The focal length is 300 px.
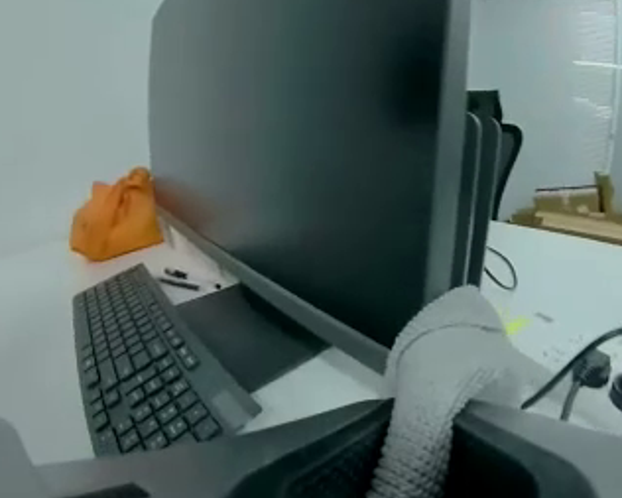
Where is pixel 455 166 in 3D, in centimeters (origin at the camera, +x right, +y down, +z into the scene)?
(4.9, -3.0, 9.3)

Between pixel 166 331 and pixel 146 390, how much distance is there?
0.087 m

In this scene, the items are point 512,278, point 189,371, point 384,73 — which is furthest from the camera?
point 512,278

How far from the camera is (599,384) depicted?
161 mm

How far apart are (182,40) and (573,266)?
72.8 centimetres

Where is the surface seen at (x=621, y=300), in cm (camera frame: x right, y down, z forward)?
(48.6, 8.5, 30.5)

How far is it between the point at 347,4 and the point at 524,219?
2.450 m

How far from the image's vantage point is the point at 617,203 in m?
1.493

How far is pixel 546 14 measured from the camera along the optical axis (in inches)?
59.05

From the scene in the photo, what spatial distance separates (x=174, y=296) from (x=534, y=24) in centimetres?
288.9

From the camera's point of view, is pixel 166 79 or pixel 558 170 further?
pixel 558 170

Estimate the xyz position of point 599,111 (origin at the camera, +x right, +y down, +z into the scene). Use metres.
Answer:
(2.059, -1.103, 1.428)

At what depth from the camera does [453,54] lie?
0.260ft

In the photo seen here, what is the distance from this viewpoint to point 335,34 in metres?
0.111

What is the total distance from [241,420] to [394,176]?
21.2cm

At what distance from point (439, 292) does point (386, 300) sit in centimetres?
2.2

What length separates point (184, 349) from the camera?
1.000 feet

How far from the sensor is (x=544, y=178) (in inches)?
74.75

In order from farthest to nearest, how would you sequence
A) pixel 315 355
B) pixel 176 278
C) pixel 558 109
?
pixel 558 109 > pixel 176 278 > pixel 315 355

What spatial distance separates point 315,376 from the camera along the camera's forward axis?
289 millimetres

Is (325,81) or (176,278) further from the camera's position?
(176,278)

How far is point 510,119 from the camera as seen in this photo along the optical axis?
1.974 m

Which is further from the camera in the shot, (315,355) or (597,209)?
(597,209)
